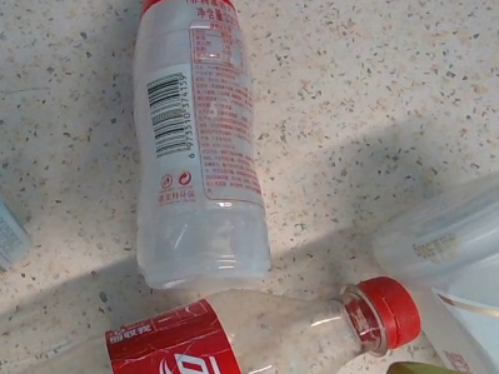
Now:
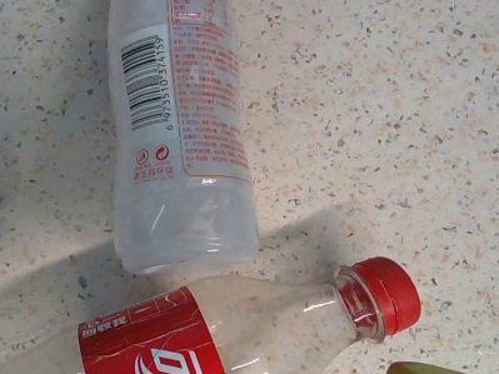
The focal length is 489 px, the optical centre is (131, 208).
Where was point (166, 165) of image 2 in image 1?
[189, 189]
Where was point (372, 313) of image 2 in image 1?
[375, 328]
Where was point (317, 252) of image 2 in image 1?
[321, 273]
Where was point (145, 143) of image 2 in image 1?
[169, 169]
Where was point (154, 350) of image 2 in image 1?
[177, 355]
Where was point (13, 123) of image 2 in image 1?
[42, 147]
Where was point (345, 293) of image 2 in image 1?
[351, 309]
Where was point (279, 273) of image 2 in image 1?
[286, 292]
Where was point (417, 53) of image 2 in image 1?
[413, 92]
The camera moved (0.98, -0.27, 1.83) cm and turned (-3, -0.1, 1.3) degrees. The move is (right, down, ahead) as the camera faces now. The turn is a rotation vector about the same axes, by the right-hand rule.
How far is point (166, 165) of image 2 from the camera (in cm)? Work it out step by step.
Same point in image 1: (189, 189)
Lens distortion: small
Without the rotation = (189, 189) rotated by (3, 0.1, -1.3) degrees = (189, 162)
Shift in x = 189 − 166 = 23 px
Pixels from centre = 189 − 131 = 58 px
Depth = (focal length × move right − pixels from centre × move ahead) ÷ shift = (489 × 0.98 − 58 × 1.83) ÷ 23 = (479.22 − 106.14) ÷ 23 = 373.08 ÷ 23 = 16.2 cm
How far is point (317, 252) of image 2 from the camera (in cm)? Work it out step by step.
Same point in image 1: (321, 273)
Lens distortion: small
Without the rotation = (321, 273) rotated by (3, 0.1, -1.3) degrees = (322, 243)
Shift in y = 243 − 252 = -9 px, too small to triangulate
Estimated depth ≈ 22.7 cm
